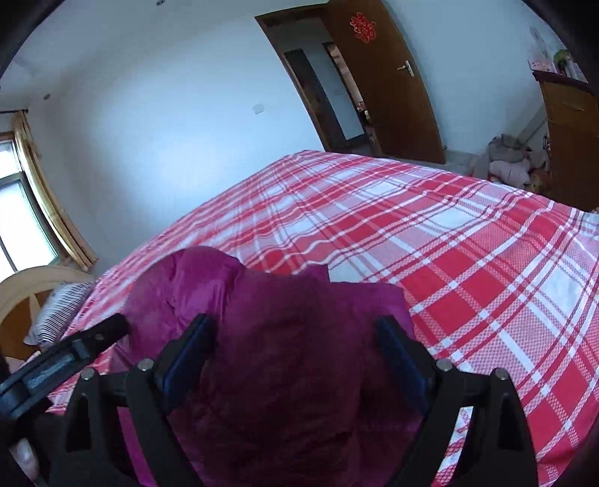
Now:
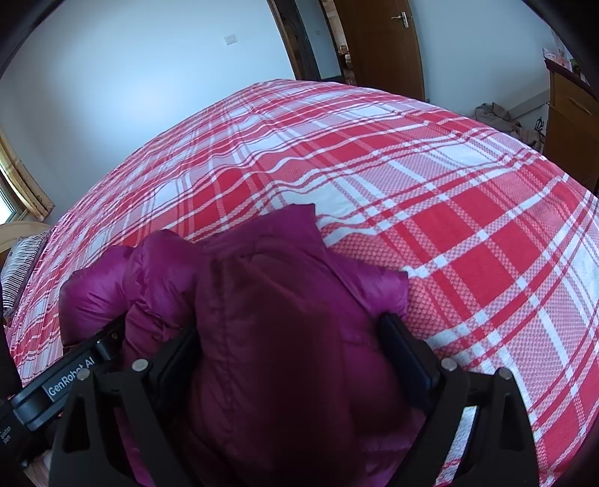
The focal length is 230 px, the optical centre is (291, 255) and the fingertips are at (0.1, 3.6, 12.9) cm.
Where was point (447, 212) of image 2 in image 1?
[427, 273]
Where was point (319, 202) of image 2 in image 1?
[339, 276]
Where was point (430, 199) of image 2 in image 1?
[415, 265]
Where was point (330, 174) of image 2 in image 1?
[347, 254]
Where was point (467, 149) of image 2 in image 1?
[455, 211]
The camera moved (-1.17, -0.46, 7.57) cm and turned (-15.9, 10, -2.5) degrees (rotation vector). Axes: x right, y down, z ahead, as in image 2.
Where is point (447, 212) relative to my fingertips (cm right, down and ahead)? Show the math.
In image 1: (427, 273)
Lens distortion: too large to triangulate
Estimated depth ≈ 12.4 cm
Right of the camera ≈ 10.2 cm
Down from the camera ≈ -2.8 cm
Offset = (right, down, depth) - fingertips = (10.2, -2.8, 12.4) - (0.1, 3.6, 12.9) = (10.1, -6.4, -0.5) cm
Between the fingers? no
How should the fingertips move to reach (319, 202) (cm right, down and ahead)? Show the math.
In image 1: (339, 276)
Lens distortion: small
With the camera's turn undone = (339, 276) rotated by (15.9, -10, 2.5) degrees = (299, 213)
Parallax in x = 299 - 319 = -20 px
Pixels from centre = 299 - 291 = 8 px
Depth = (focal length * move right - pixels from centre * move ahead) / parallax = (230 * (-1.17) - 8 * 7.57) / (-20) = (-269.1 - 60.56) / (-20) = -329.66 / (-20) = 16.5 cm
Right of the camera = (x - centre x) * depth / focal length = (319 - 291) * 16.5 / 230 = 2.0 cm
Down from the camera = (y - centre y) * depth / focal length = (202 - 255) * 16.5 / 230 = -3.8 cm
Offset = (right, down, depth) - fingertips = (2.0, -3.8, 16.5) - (0.1, 3.6, 12.9) = (1.9, -7.4, 3.6) cm
Between the fingers? no
